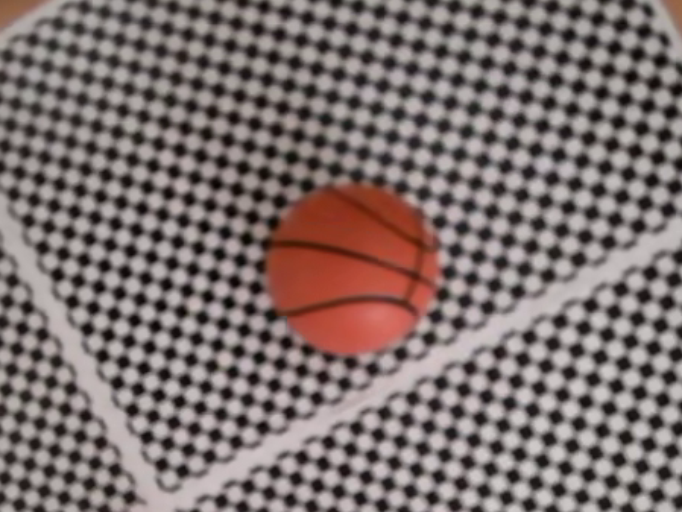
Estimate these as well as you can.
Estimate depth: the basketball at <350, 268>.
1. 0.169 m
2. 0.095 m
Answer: 1
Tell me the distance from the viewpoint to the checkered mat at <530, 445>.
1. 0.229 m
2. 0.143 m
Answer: 1
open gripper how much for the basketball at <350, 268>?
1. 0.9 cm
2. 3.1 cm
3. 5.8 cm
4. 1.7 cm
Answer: 3
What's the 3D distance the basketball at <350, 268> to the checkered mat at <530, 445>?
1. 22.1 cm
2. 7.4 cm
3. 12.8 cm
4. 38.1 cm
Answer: 3
